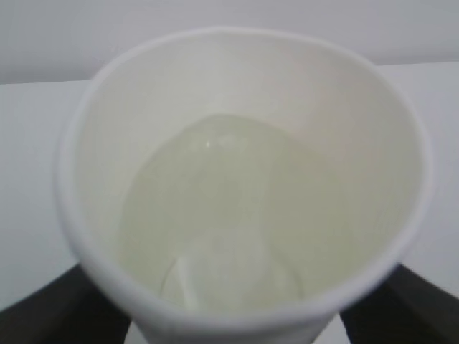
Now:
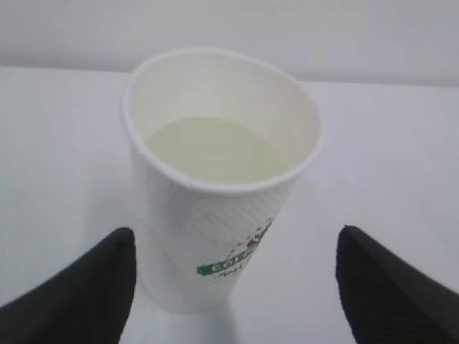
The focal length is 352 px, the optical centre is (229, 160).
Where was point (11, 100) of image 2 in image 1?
out of view
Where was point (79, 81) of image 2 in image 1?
[81, 94]
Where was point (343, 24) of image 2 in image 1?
out of view
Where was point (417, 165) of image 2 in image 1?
out of view
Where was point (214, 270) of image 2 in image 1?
out of view
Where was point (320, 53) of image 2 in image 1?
[360, 36]
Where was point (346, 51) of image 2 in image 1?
[390, 32]
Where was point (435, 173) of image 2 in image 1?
out of view
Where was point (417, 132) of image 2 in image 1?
out of view
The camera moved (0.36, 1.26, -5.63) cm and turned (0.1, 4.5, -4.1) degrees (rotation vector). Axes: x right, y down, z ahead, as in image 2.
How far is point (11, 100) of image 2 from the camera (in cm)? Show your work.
Match in image 1: out of view, so can't triangulate
Depth by eye ≈ 27.9 cm
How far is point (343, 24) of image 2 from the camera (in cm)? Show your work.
Match in image 1: out of view, so can't triangulate
Depth by eye ≈ 41.8 cm
